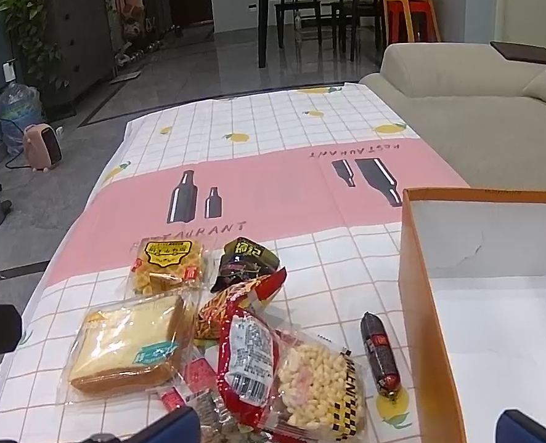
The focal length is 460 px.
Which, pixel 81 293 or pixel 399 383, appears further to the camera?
pixel 81 293

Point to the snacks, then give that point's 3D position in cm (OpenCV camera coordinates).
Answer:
[240, 343], at (-2.7, 9.5, 35.5)

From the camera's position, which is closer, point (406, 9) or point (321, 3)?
point (406, 9)

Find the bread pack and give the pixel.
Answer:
(129, 343)

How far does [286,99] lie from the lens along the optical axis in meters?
1.119

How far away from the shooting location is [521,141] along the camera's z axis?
30.92 inches

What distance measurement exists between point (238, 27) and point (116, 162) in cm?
446.6

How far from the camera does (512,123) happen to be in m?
0.864

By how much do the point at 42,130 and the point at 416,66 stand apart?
1759 mm

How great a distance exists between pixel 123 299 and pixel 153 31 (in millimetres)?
5478

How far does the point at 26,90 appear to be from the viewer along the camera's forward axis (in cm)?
244.7

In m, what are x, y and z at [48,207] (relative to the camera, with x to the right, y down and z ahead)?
(-0.943, -0.092, 1.775)

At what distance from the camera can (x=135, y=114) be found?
2.754 m

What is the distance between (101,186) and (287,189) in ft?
1.257

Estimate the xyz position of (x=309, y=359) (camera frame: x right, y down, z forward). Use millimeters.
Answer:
(27, 106, 346)

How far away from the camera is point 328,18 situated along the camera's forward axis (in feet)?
13.841

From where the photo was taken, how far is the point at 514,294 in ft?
1.441

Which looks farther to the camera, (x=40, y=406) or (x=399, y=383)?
(x=40, y=406)

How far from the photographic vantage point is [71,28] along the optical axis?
2936 millimetres
